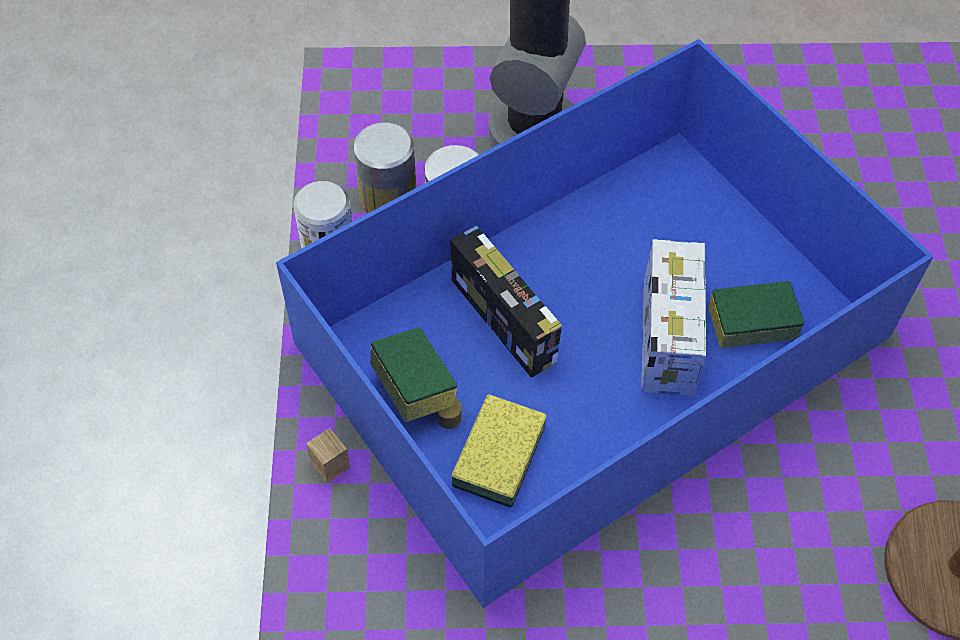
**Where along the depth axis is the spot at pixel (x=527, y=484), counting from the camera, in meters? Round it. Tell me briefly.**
The spot at pixel (x=527, y=484) appears at a camera distance of 1.4 m.

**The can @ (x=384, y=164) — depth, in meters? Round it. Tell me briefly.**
The distance between the lens and the can @ (x=384, y=164) is 1.5 m.

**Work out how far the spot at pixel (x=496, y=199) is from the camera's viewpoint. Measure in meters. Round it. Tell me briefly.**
Relative to the camera, the spot at pixel (x=496, y=199) sits at a depth of 1.5 m.

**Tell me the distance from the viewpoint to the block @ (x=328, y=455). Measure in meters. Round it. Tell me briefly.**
The block @ (x=328, y=455) appears at a camera distance of 1.4 m.

